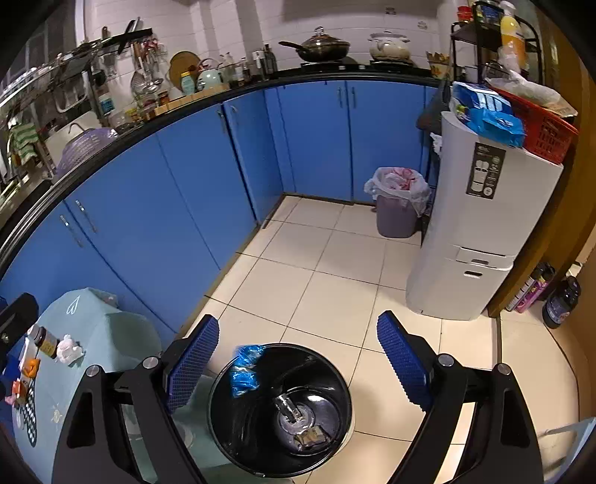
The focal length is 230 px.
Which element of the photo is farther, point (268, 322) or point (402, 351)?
point (268, 322)

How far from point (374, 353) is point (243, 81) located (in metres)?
1.687

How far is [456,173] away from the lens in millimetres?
419

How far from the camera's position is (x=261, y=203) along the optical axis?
1.264 m

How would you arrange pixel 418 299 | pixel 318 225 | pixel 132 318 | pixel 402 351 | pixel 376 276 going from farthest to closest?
pixel 318 225 > pixel 376 276 > pixel 418 299 > pixel 132 318 > pixel 402 351

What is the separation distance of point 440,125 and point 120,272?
1.298 m

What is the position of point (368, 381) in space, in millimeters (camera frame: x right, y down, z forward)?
(241, 434, 665)

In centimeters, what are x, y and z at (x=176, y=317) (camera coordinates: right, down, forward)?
(-50.4, 26.4, 82.6)

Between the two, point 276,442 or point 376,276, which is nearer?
point 276,442

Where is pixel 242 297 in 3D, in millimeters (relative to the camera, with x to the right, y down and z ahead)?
(-247, 197, 996)

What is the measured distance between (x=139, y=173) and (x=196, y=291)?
55.6 centimetres

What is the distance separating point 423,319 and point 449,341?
145 millimetres

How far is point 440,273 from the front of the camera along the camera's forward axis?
0.633 m

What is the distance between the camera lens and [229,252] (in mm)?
1100

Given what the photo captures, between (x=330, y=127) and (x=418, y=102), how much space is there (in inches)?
18.65

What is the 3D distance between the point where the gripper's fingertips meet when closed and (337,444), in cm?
24.7

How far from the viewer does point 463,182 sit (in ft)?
1.351

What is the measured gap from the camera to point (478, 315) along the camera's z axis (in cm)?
68.7

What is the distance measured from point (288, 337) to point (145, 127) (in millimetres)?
908

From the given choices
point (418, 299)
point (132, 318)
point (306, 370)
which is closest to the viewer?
point (132, 318)

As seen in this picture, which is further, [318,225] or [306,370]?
[318,225]

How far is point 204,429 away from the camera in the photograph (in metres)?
0.282

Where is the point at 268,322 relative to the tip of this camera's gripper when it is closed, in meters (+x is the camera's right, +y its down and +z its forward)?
(-0.118, 0.244, 0.761)

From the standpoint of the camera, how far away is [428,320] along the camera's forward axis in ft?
2.549

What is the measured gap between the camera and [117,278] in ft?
1.833

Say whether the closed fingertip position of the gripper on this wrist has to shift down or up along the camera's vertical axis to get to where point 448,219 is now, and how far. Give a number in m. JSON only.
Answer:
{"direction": "up", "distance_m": 0.128}

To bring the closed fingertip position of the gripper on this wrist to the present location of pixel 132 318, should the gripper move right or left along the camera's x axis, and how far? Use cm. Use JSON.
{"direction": "left", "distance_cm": 29.9}
